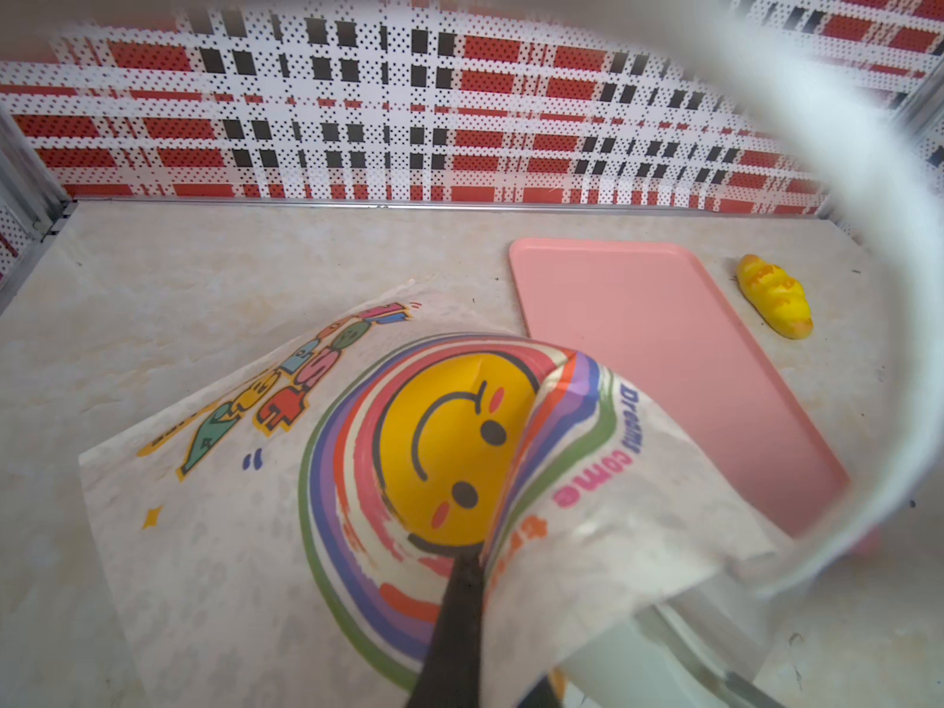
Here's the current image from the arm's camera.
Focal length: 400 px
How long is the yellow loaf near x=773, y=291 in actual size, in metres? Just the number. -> 0.122
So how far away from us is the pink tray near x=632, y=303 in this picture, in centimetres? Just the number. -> 48.1
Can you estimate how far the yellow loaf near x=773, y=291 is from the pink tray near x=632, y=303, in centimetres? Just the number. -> 18.1
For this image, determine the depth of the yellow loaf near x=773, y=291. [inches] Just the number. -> 19.4
